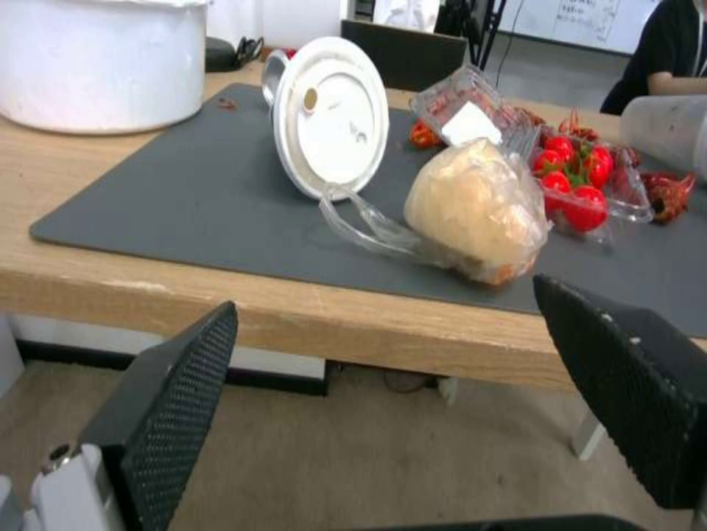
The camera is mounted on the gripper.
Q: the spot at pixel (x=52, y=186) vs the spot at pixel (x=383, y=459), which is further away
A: the spot at pixel (x=383, y=459)
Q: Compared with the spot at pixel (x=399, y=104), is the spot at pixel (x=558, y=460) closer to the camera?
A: no
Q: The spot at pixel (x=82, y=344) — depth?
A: about 1082 mm
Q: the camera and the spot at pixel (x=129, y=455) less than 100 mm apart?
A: yes
